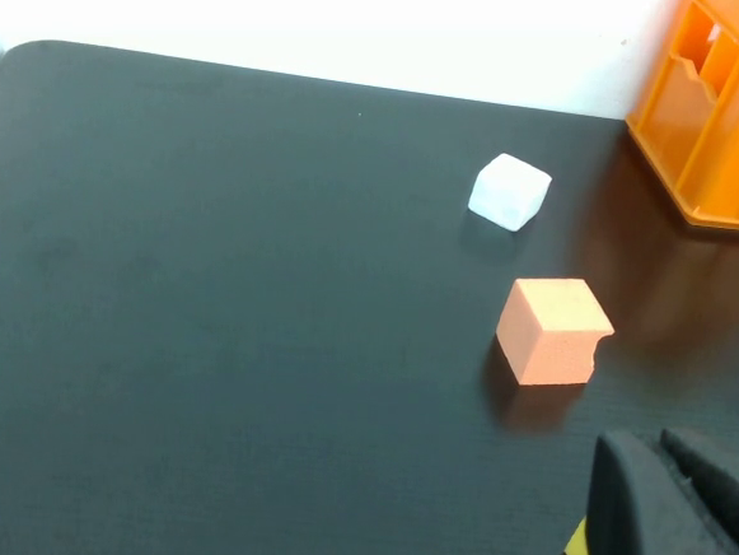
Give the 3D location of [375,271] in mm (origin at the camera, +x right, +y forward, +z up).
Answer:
(4, 438, 3)

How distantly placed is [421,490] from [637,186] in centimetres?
33.7

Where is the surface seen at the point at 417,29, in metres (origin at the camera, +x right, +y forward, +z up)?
(0.038, 0.607, 0.193)

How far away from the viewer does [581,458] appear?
0.354 m

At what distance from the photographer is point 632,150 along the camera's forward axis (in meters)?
0.612

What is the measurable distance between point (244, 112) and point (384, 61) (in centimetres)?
13.1

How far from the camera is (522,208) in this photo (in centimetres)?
48.5

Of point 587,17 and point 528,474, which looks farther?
point 587,17

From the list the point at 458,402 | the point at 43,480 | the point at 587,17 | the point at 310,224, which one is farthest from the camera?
the point at 587,17

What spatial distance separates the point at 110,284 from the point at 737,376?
334 mm

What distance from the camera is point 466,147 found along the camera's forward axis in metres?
0.574

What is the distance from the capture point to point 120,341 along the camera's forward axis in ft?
1.193

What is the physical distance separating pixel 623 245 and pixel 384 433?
0.241 m

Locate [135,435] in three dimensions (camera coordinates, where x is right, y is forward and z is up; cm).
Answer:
(-9.9, 32.2, -6.7)

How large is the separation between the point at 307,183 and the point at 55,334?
196 mm

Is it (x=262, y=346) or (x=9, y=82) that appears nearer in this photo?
(x=262, y=346)

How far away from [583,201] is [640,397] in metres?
0.185

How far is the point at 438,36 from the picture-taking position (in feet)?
2.004

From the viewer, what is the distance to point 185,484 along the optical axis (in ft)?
1.011

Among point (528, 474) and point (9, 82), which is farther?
point (9, 82)

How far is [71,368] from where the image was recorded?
346 millimetres

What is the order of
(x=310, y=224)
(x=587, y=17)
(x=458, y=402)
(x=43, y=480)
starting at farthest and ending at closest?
(x=587, y=17)
(x=310, y=224)
(x=458, y=402)
(x=43, y=480)

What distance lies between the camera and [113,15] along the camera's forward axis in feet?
1.954
